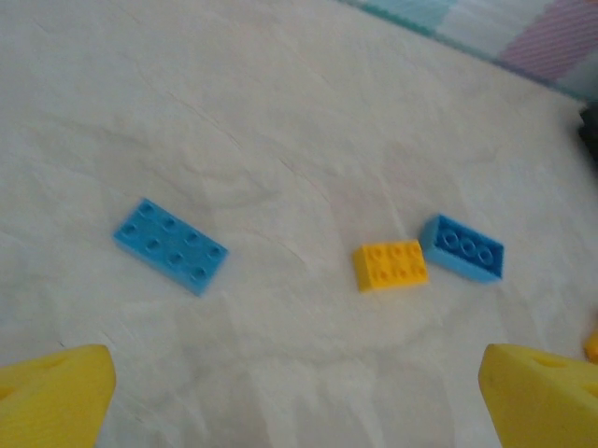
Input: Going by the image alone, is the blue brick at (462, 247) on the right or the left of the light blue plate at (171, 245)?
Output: right
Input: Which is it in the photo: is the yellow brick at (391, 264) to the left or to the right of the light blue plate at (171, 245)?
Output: right
